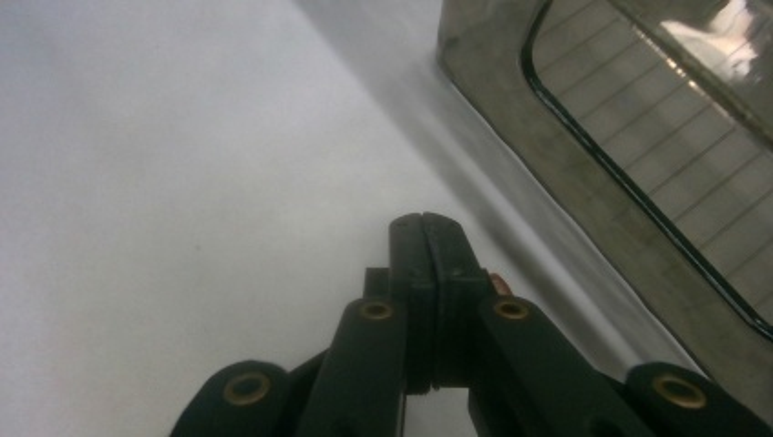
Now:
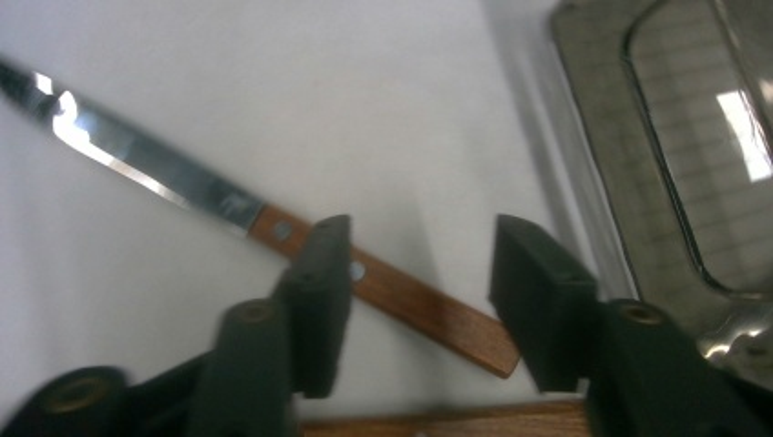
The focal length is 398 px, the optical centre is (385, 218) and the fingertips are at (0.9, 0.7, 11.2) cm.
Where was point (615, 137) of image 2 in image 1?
[566, 165]
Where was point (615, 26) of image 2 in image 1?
[507, 47]
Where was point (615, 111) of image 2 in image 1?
[554, 141]
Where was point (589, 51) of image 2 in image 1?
[494, 80]
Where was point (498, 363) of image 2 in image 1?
out of view
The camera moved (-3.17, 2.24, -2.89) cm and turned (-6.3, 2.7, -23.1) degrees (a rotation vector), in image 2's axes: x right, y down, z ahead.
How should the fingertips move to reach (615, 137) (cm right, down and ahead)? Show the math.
In image 1: (566, 165)
Lens distortion: small
Without the rotation = (566, 165) rotated by (6.3, -2.7, 23.1) degrees = (561, 194)
Disparity in y = 194 - 137 = 57 px
Pixels from centre = 194 - 218 = -24 px
Depth = (focal length * move down - pixels from centre * move ahead) / disparity = (398 * 2.24 - (-24) * (-2.89)) / 57 = (891.52 - 69.36) / 57 = 822.16 / 57 = 14.4 cm
Right of the camera = (x - centre x) * depth / focal length = (615 - 385) * 14.4 / 398 = 8.3 cm
Down from the camera = (y - centre y) * depth / focal length = (137 - 218) * 14.4 / 398 = -2.9 cm
From the fingertips = (right, down, depth) - fingertips = (8.3, -2.9, 14.4) - (0.9, 0.7, 11.2) = (7.4, -3.6, 3.2) cm
Is that point where the fingertips would close? no
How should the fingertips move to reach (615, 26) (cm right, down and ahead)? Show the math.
In image 1: (507, 47)
Lens distortion: small
Without the rotation = (507, 47) rotated by (6.3, -2.7, 23.1) degrees = (560, 58)
Disparity in x = 560 - 615 = -55 px
Pixels from centre = 560 - 385 = 175 px
Depth = (focal length * move right - pixels from centre * move ahead) / disparity = (398 * (-3.17) - 175 * (-2.89)) / (-55) = (-1261.66 - (-505.75)) / (-55) = -755.91 / (-55) = 13.7 cm
Right of the camera = (x - centre x) * depth / focal length = (615 - 385) * 13.7 / 398 = 7.9 cm
Down from the camera = (y - centre y) * depth / focal length = (26 - 218) * 13.7 / 398 = -6.6 cm
From the fingertips = (right, down, depth) - fingertips = (7.9, -6.6, 13.7) - (0.9, 0.7, 11.2) = (7.0, -7.3, 2.5) cm
Is that point where the fingertips would close? no
